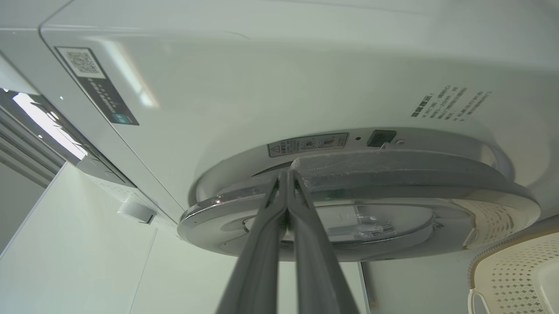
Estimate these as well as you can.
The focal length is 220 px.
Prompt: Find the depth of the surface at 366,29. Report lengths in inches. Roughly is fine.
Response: 4 in

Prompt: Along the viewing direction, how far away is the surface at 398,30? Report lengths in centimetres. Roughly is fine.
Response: 10 cm

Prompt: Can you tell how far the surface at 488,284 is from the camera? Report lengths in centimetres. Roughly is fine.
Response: 38 cm

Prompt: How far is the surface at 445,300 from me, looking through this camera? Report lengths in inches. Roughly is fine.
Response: 24 in

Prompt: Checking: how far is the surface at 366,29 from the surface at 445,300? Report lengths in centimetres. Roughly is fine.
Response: 83 cm

